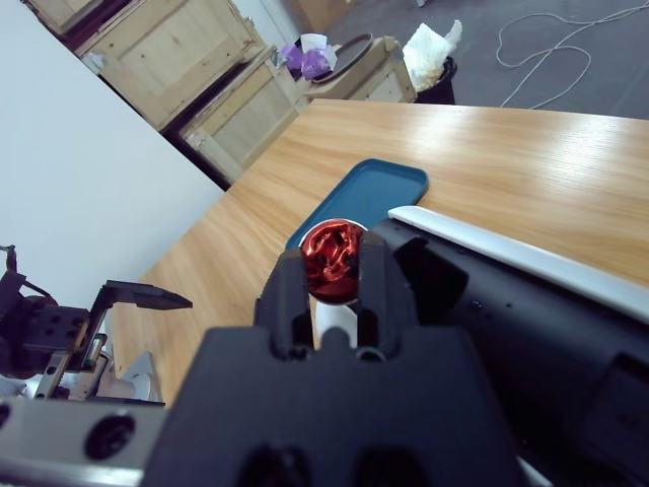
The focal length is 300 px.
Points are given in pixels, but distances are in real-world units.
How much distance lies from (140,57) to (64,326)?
0.83m

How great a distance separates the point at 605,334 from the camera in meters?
0.08

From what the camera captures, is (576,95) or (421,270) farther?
(576,95)

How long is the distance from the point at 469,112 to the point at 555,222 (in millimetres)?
266

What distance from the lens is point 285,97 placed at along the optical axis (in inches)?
42.13

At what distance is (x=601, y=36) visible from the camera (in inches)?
58.62

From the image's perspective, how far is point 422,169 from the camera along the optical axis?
48.6 centimetres

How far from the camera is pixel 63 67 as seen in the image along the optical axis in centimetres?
61.1

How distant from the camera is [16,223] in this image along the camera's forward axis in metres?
0.65

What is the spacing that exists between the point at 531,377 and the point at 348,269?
0.07m

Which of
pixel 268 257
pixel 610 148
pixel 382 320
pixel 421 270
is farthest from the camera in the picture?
pixel 268 257

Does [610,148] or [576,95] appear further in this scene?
[576,95]

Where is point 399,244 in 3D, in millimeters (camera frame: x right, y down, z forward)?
(30, -6, 136)

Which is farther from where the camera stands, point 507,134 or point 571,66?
point 571,66

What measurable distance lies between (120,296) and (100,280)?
60.4cm

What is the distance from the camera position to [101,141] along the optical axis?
695 millimetres

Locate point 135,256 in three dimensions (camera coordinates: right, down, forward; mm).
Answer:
(-539, -4, 818)

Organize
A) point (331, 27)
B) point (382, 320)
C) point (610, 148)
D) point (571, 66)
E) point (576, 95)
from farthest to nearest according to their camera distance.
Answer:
point (331, 27)
point (571, 66)
point (576, 95)
point (610, 148)
point (382, 320)

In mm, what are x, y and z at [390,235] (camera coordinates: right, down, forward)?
(27, -10, 142)

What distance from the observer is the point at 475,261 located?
117 millimetres

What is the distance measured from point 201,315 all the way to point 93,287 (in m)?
0.43

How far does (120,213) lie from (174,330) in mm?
383

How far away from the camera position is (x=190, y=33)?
828mm
